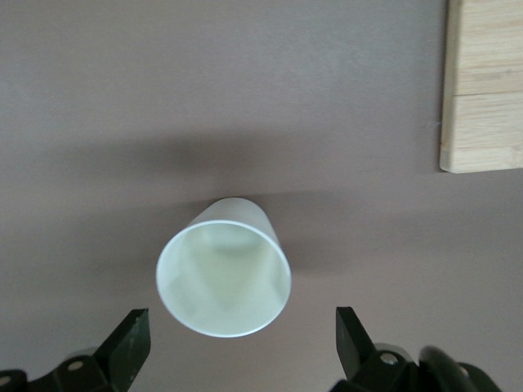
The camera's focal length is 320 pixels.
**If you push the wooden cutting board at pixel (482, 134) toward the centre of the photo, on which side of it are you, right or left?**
right

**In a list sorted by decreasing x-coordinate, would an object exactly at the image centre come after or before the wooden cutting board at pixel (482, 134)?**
after

